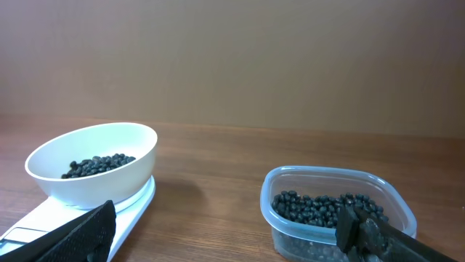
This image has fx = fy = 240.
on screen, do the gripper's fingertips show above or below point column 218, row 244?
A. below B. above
B
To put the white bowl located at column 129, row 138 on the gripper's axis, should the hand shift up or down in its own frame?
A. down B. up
A
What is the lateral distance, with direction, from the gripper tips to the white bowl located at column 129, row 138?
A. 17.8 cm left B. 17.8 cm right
A
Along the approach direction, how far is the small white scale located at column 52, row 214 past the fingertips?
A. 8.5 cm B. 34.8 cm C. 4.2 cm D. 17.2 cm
D
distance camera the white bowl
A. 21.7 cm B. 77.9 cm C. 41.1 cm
C
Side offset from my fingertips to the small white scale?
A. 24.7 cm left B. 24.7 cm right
A
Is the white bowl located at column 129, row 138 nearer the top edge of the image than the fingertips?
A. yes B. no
A
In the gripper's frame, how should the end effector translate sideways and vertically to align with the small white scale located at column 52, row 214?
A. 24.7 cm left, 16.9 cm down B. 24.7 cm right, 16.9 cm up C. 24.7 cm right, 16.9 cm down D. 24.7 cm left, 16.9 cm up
A
